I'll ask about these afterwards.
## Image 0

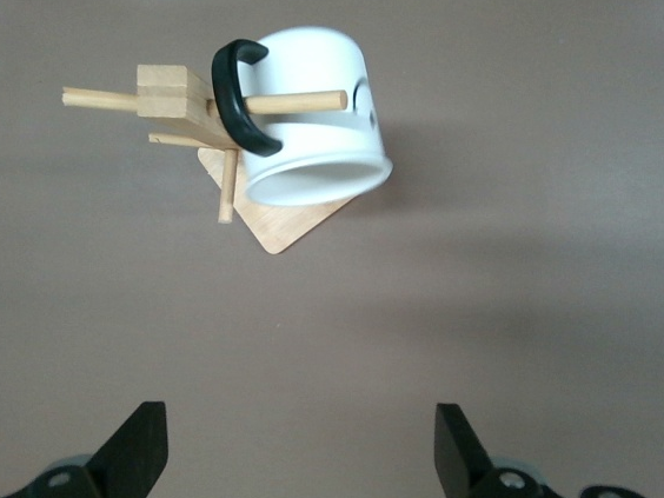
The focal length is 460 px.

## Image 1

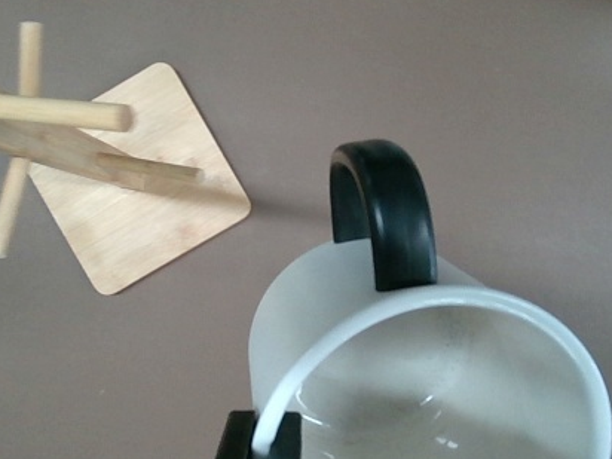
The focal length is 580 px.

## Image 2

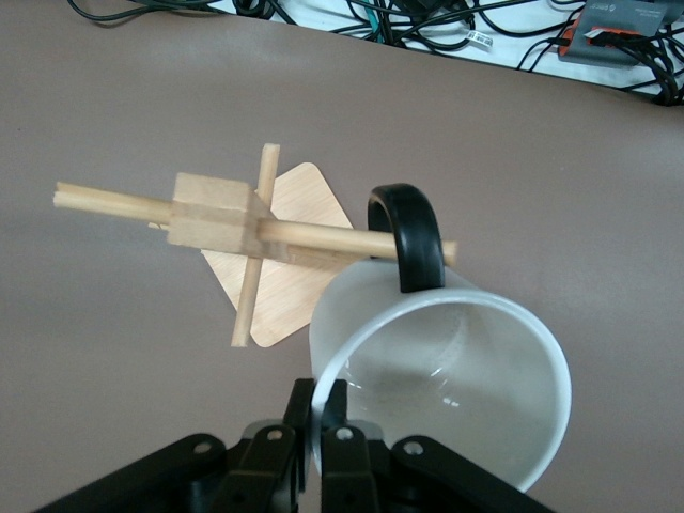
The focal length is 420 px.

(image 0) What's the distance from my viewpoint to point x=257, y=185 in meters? 0.28 m
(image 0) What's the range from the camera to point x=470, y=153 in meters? 0.54 m
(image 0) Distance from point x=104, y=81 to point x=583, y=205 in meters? 0.60 m
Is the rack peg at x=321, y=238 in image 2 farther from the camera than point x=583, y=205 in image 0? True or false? False
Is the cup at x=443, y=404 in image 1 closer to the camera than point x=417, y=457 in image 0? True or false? True
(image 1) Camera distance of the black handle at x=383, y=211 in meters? 0.14 m
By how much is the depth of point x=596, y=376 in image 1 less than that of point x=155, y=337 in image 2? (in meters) 0.32 m
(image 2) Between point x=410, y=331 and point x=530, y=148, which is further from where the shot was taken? Point x=530, y=148
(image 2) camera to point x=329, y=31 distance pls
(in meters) 0.49 m
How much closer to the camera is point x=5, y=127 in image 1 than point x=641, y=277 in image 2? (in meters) 0.24 m
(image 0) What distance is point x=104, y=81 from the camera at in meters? 0.57 m
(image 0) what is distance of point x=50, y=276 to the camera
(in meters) 0.59 m
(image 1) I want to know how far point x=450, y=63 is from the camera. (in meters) 0.53 m
